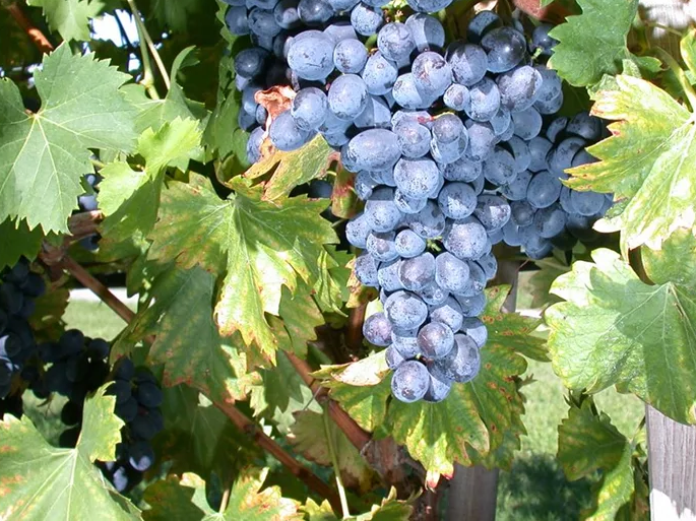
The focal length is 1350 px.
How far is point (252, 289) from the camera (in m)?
0.563
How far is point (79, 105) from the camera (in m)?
0.601
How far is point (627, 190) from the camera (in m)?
0.493
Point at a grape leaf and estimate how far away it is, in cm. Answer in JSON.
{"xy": [668, 333], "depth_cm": 52.6}
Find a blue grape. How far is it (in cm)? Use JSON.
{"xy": [374, 149], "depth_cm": 49.2}
